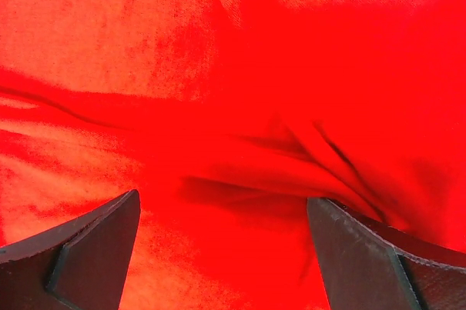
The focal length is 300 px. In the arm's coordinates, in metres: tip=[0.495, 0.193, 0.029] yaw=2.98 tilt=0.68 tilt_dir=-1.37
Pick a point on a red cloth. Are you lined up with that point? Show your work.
Red cloth: pixel (275, 89)
Going straight down, the gripper lands at: (228, 189)
Gap right in the picture ≈ 0.023 m
Gap up in the picture ≈ 0.051 m
Picture right, in the arm's axes = (cos(yaw), sin(yaw)) = (cos(2.98), sin(2.98)) = (-0.987, 0.161)
Picture up, in the arm's axes = (-sin(yaw), cos(yaw)) = (-0.161, -0.987)
Move = gap right × picture right + gap up × picture up = 0.023 × (-0.987, 0.161) + 0.051 × (-0.161, -0.987) = (-0.031, -0.047) m
Goal = tip + move = (0.495, 0.193) + (-0.031, -0.047) = (0.464, 0.146) m
Length of the move = √((-0.031)² + (-0.047)²) = 0.056 m
Lined up (within 0.02 m)? 0.056 ≥ 0.02, so no
